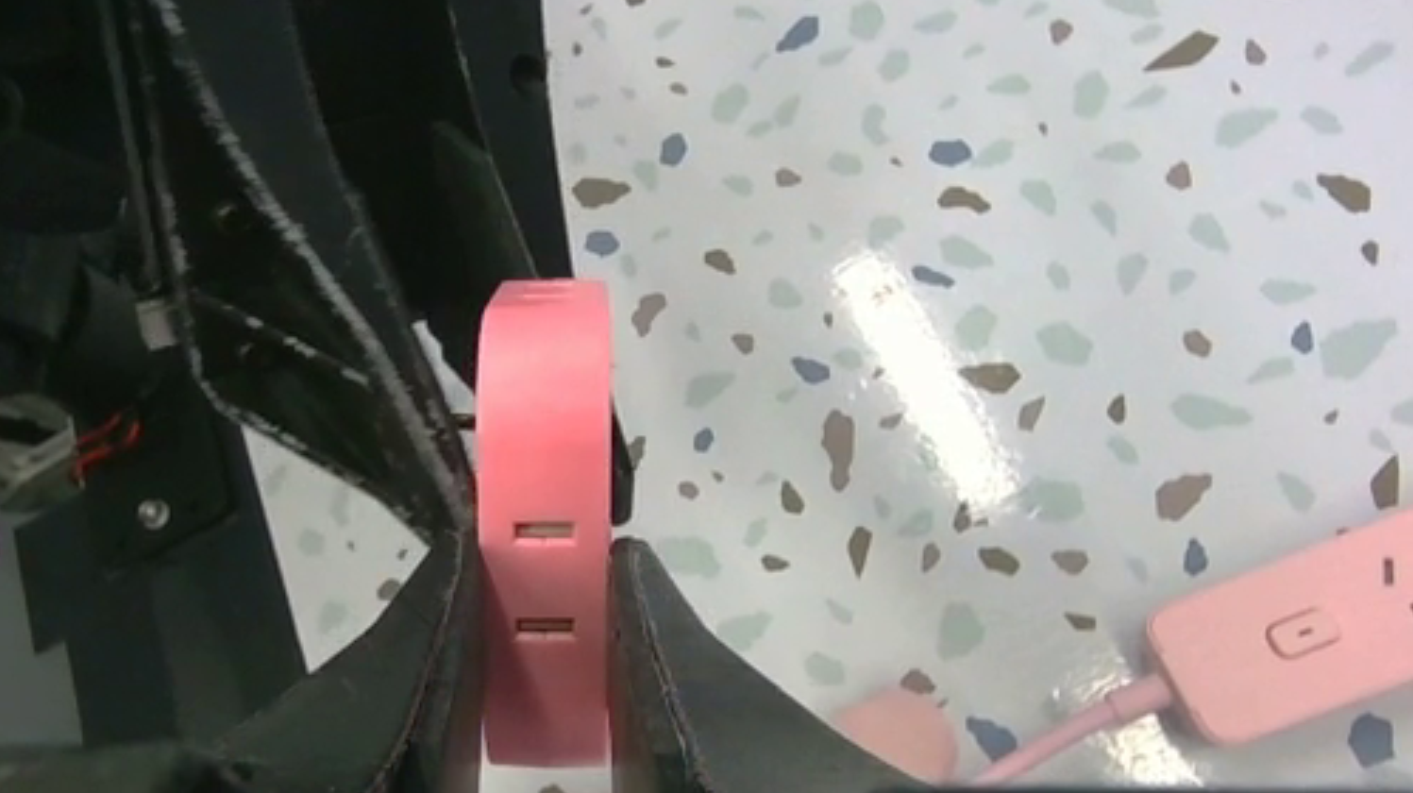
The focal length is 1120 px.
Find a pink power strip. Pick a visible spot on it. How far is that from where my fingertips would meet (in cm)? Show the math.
Where the fingertips would meet: at (547, 564), depth ≈ 14.9 cm
Pink power strip: at (1323, 627), depth ≈ 31.8 cm
Ahead = object depth − fingertip depth = 31.8 − 14.9 = 16.9 cm
Right of the fingertips ≈ 22.3 cm
Down from the fingertips ≈ 3.9 cm
Distance = √(ahead² + right² + down²) = √(16.9² + 22.3² + 3.9²) = 28.3 cm
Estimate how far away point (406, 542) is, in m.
0.468
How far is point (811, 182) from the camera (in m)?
0.456
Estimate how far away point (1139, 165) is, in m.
0.411
